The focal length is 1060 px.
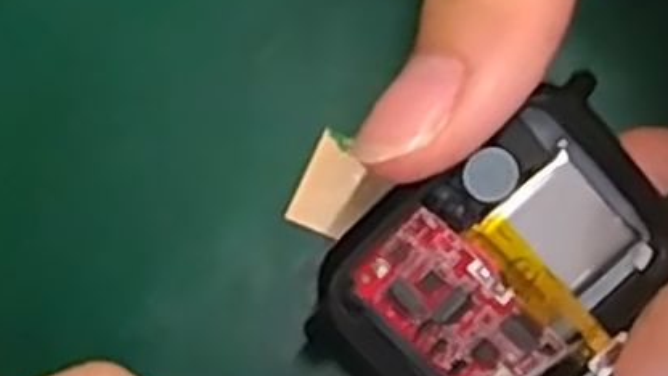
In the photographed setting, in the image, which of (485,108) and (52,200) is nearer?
(485,108)

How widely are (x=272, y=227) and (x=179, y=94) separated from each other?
27 mm

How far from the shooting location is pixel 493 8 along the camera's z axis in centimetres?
12.6

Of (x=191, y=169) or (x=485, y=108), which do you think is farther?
(x=191, y=169)

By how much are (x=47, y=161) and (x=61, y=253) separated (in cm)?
1.5

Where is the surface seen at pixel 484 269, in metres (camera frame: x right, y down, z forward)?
(0.020, 0.011, 0.139)

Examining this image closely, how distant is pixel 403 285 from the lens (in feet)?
0.454

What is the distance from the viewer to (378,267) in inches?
5.40

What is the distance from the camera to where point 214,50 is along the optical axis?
0.169 meters

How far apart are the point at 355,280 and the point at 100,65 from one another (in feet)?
0.200

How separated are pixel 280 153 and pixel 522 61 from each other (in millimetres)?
50

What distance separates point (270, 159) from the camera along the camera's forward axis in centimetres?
16.3

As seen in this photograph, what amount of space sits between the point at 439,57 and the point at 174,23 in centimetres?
5.8

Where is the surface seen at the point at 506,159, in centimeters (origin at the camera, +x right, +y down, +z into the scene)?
(2.2, -0.4, 13.3)

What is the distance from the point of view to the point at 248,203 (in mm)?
161

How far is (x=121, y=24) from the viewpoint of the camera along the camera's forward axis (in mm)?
172

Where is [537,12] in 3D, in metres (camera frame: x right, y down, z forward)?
(0.025, -0.021, 0.125)

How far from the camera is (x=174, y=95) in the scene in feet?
0.550

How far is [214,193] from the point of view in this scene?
6.36 inches

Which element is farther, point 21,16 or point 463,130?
point 21,16

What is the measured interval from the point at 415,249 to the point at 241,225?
0.033 meters
